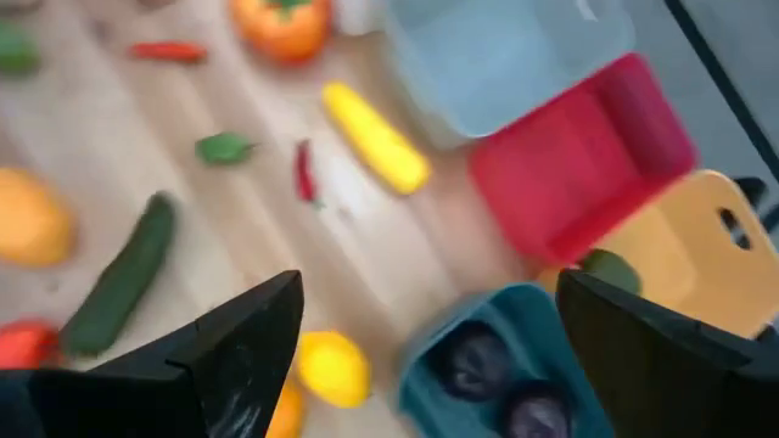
**If the red chili near 168,50 is the target, which direction of camera turn would worsen the aim, left or right? Answer in JSON.**
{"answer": "right"}

**Going sideways from the left border of the picture to the red chili near 168,50, would the path cross the green fruit near 20,56's horizontal position? Answer in JSON.**
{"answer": "yes"}

